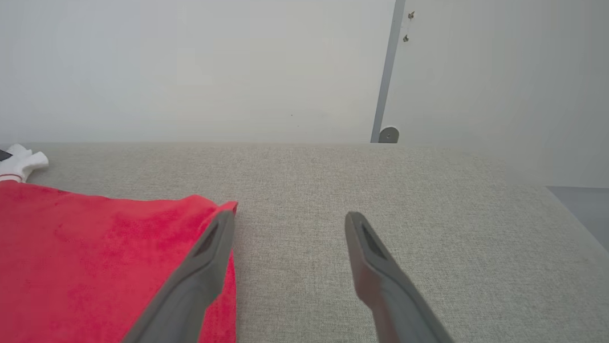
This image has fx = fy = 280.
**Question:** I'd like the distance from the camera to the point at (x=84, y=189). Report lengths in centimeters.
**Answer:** Approximately 29.1 cm.

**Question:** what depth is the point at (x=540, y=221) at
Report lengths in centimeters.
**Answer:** Approximately 28.3 cm.

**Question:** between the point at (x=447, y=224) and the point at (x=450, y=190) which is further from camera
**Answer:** The point at (x=450, y=190).

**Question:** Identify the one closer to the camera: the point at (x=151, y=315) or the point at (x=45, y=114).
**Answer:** The point at (x=151, y=315).

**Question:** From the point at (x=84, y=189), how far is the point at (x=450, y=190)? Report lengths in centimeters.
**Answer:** Approximately 40.0 cm.

